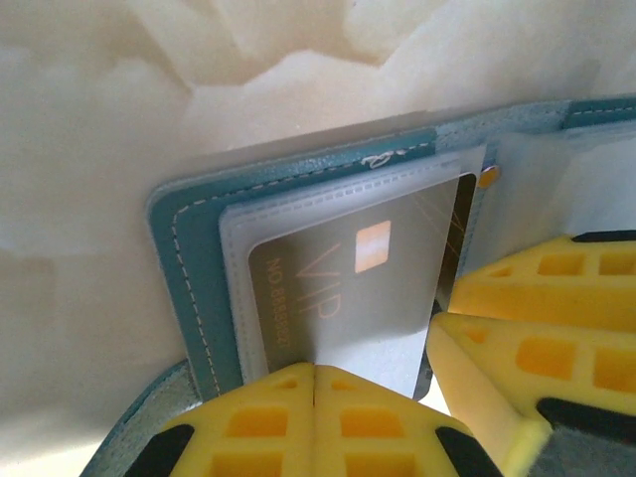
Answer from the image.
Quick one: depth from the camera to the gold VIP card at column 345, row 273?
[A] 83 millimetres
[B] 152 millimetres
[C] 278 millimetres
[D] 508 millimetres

A

